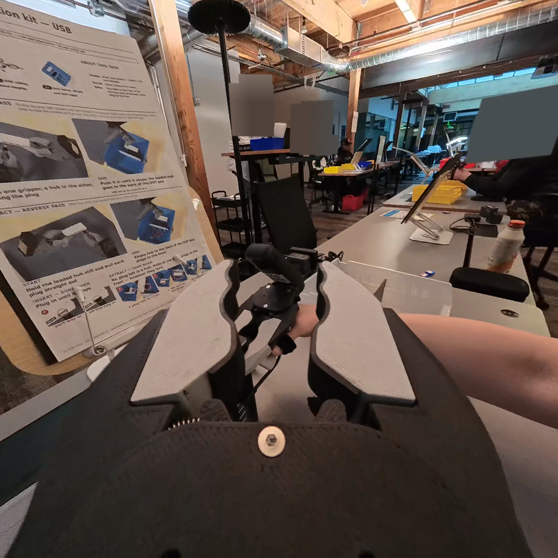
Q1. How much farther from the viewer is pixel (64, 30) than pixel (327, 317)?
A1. 0.24 m

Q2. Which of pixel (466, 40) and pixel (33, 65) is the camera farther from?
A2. pixel (466, 40)

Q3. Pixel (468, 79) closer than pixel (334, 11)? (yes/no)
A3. no

